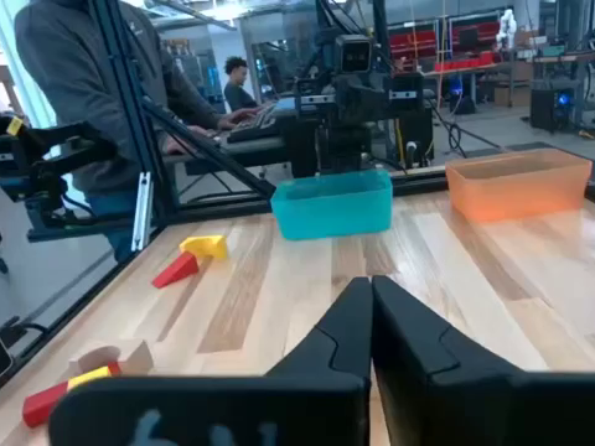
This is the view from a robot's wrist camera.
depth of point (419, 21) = 416.7 centimeters.
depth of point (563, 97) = 371.9 centimeters.
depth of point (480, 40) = 404.9 centimeters.
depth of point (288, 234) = 62.7 centimeters.
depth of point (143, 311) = 50.1 centimeters.
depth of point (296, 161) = 117.8 centimeters.
